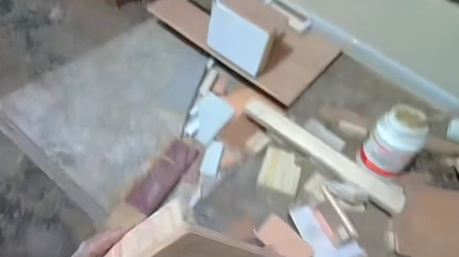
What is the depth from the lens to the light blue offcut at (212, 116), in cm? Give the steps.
Edge pixels: (227, 103), (196, 139)
Actual span across the line of sight: about 9.7 cm
Span in the image = sqrt((227 - 196)^2 + (139 - 103)^2) = 48 px
Focal length: about 340 px
Depth = focal length * actual span / span in the image = 340 * 9.7 / 48 = 68.7 cm
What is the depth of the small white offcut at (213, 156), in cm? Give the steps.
Edge pixels: (217, 140), (207, 176)
Actual span across the line of sight: about 7.0 cm
Span in the image = sqrt((217 - 207)^2 + (176 - 140)^2) = 37 px
Depth = focal length * actual span / span in the image = 340 * 7.0 / 37 = 64.3 cm
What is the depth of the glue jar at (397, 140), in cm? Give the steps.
Edge pixels: (416, 108), (374, 173)
Actual span across the line of sight: about 13.5 cm
Span in the image = sqrt((416 - 374)^2 + (173 - 108)^2) = 77 px
Depth = focal length * actual span / span in the image = 340 * 13.5 / 77 = 59.6 cm
